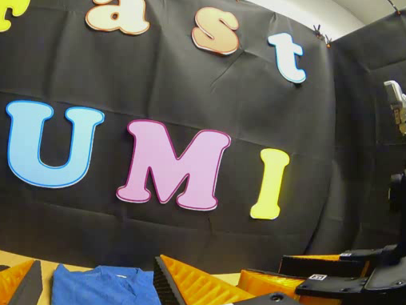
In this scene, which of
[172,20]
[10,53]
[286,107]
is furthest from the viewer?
[286,107]

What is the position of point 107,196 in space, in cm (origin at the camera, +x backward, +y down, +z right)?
(-78.3, 16.7, -30.6)

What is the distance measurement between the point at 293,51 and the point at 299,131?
0.431m

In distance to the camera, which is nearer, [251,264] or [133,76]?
[133,76]

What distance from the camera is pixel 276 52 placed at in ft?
3.530

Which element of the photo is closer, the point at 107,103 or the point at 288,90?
the point at 107,103

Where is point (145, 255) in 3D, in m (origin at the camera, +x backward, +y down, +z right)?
(-0.841, 0.421, -0.180)

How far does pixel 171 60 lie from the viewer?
2.878 feet

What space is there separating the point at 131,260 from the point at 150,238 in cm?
12.4

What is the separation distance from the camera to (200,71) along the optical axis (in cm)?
91.8

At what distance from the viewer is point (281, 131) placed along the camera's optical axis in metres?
1.038

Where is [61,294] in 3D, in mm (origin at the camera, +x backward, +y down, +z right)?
(-535, 463, -344)

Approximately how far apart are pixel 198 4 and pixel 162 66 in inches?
16.31

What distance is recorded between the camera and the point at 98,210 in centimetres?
77.4

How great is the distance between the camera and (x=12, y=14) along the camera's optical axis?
0.644 meters

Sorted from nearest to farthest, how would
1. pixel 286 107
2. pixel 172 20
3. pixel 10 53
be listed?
pixel 10 53 < pixel 172 20 < pixel 286 107

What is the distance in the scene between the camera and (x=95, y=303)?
0.545m

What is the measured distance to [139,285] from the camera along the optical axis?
0.700 metres

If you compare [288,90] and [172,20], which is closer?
[172,20]

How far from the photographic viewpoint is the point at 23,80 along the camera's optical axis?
0.676 m

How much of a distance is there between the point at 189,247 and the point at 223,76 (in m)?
0.725

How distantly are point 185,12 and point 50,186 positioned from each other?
92.5 cm

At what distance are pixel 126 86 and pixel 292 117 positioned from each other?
0.706 metres
